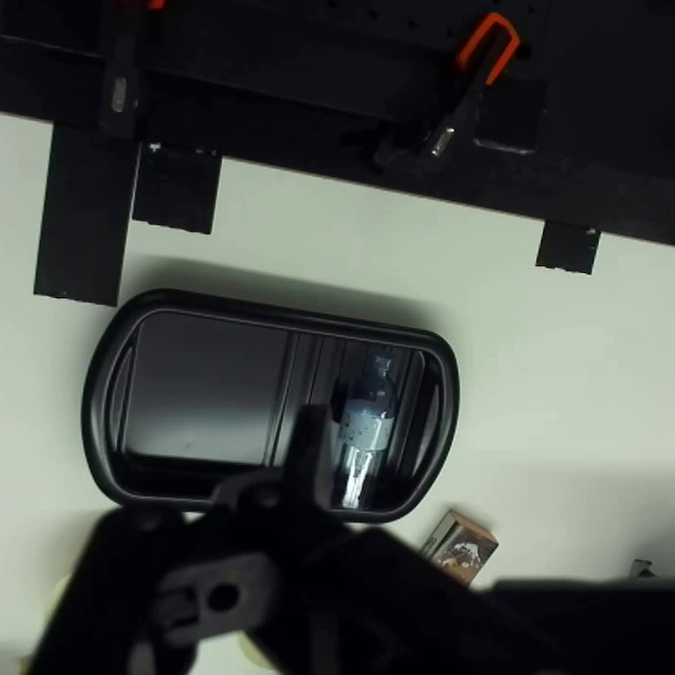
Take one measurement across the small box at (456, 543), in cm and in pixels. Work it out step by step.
True size ≈ 4.6 cm
Edge pixels: (435, 528), (484, 563)
Size in the image = √((484 − 435)² + (563 − 528)²) = 60 px
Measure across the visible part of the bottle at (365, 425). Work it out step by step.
True size ≈ 12.0 cm
Edge pixels: (349, 508), (382, 347)
Size in the image = √((382 − 349)² + (508 − 347)²) = 164 px
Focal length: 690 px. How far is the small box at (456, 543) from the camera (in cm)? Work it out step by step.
Distance from the camera = focal length × true size ÷ size in the image = 690 × 4.6 ÷ 60 = 52.9 cm
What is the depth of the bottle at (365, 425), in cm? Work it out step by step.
Distance from the camera = focal length × true size ÷ size in the image = 690 × 12.0 ÷ 164 = 50.5 cm
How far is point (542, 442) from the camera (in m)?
0.570
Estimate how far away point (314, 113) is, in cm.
44.5
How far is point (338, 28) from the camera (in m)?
0.426
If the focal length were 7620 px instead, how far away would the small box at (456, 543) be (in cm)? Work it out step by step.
Distance from the camera = focal length × true size ÷ size in the image = 7620 × 4.6 ÷ 60 = 584.2 cm
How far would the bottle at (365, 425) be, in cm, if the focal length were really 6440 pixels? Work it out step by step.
Distance from the camera = focal length × true size ÷ size in the image = 6440 × 12.0 ÷ 164 = 471.2 cm
